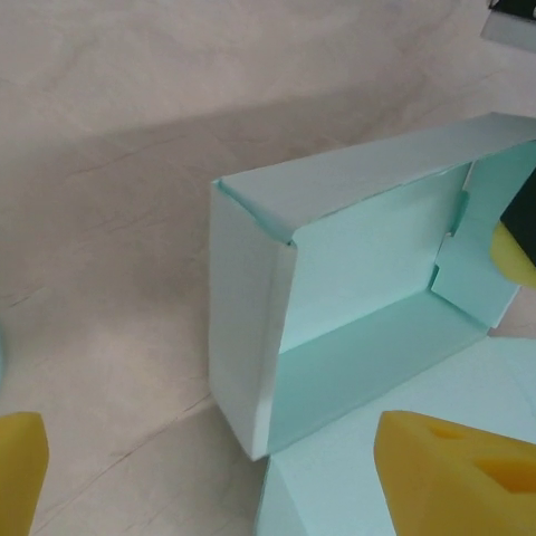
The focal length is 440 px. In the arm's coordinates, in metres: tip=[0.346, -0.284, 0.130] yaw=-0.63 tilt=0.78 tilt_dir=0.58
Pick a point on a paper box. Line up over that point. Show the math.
Paper box: at (361, 293)
Spot straight below the gripper: (128, 411)
Offset right in the picture: about 0.113 m
Offset up in the picture: about 0.056 m
Picture right, in the arm's axes = (cos(yaw), sin(yaw)) = (cos(-0.63), sin(-0.63)) = (0.808, -0.589)
Picture up, in the arm's axes = (-sin(yaw), cos(yaw)) = (0.589, 0.808)
Move = offset right * picture right + offset up * picture up = 0.113 * (0.808, -0.589) + 0.056 * (0.589, 0.808) = (0.124, -0.021) m
Target = tip + move = (0.346, -0.284) + (0.124, -0.021) = (0.470, -0.305) m
Length of the move = sqrt(0.124^2 + (-0.021)^2) = 0.126 m
Lined up to begin with (within 0.02 m)? 0.126 >= 0.02, so no
